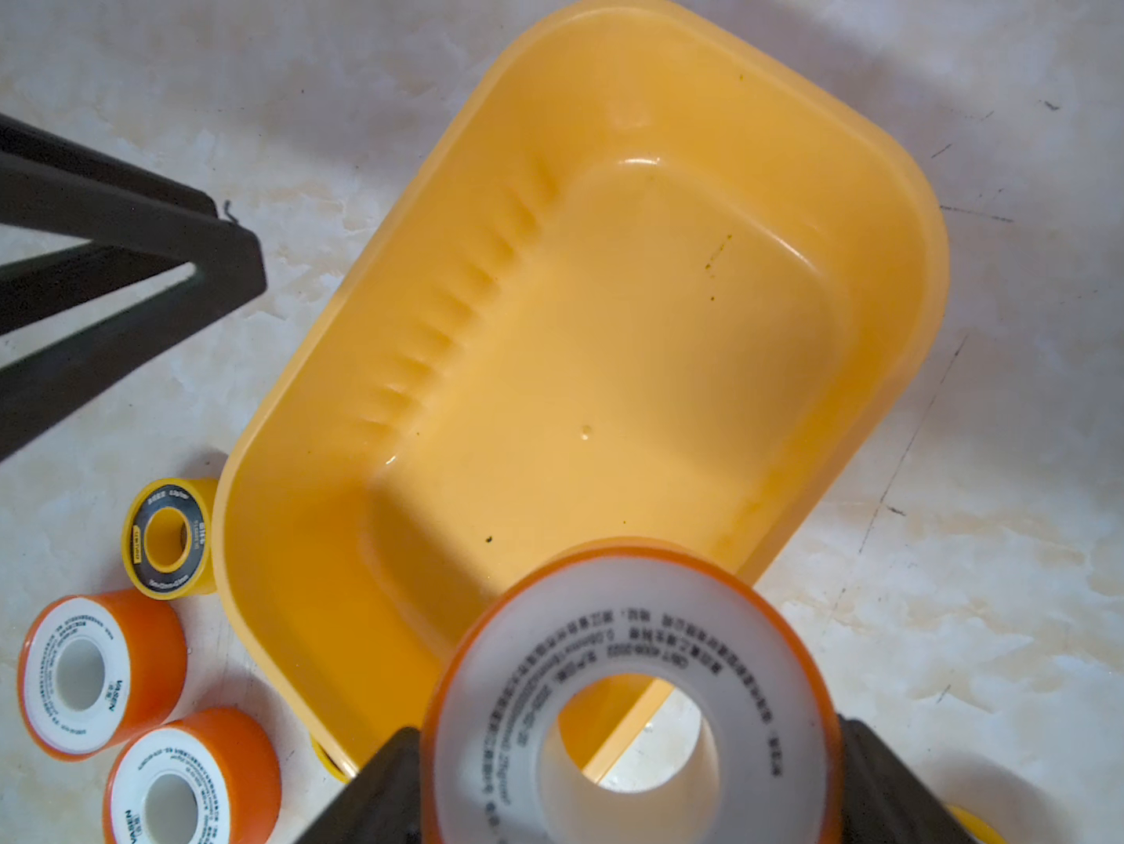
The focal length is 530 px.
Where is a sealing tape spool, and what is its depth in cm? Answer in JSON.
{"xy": [103, 649], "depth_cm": 24.9}
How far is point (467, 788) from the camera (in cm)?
9.3
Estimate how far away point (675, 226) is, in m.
0.229
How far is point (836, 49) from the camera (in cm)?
22.2
